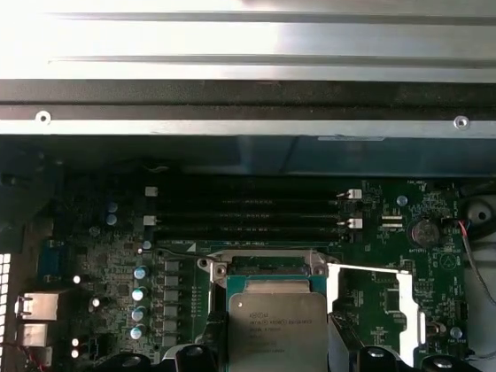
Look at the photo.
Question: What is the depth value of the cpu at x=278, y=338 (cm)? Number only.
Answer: 14.7

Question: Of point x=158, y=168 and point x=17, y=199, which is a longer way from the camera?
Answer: point x=158, y=168

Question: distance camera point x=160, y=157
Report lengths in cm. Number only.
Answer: 23.2

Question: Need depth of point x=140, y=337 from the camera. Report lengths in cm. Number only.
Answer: 24.5

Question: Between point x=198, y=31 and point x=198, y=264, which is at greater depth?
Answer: point x=198, y=31

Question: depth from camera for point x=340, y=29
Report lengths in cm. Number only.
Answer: 29.5

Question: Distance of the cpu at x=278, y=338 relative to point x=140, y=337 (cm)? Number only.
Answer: 13.9

